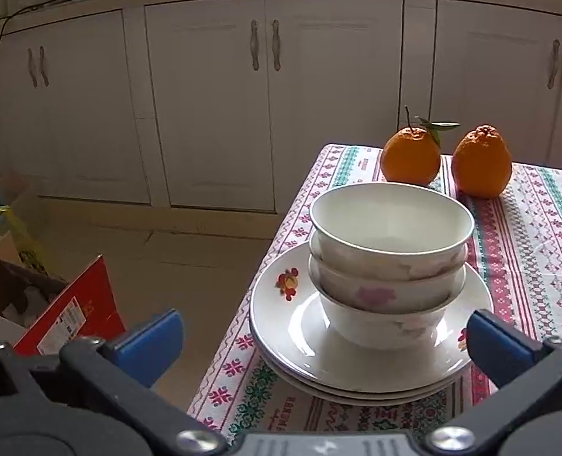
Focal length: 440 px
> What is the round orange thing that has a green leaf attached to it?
It is an orange-coloured citrus fruit, such as an orange or mandarin.
> Which sits in front relative to the camera, the spot at 333,48 or the plates seen at 371,358?
plates seen at 371,358
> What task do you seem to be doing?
I seem to be handling or stacking dishes on a table, with my open gripper around them.
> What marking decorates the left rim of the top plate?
A red and yellow flower
